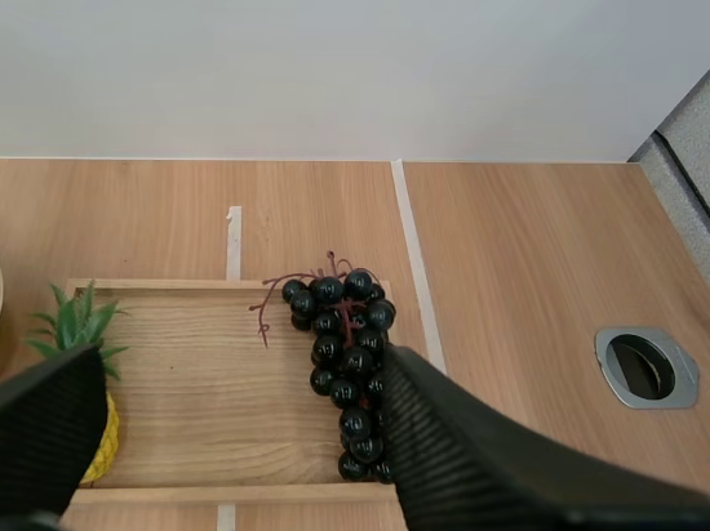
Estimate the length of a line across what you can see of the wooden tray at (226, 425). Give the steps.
True size ≈ 15.8 cm
Edges: (234, 281), (234, 502)
Size in pixels = 502 − 281 = 221 px
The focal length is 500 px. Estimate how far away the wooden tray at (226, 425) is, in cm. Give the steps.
Depth = focal length × true size ÷ size in pixels = 500 × 15.8 ÷ 221 = 35.7 cm
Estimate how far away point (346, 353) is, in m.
0.333
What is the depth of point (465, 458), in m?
0.072
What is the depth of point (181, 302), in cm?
40.8
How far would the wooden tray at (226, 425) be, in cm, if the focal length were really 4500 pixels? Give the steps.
Depth = focal length × true size ÷ size in pixels = 4500 × 15.8 ÷ 221 = 321.7 cm
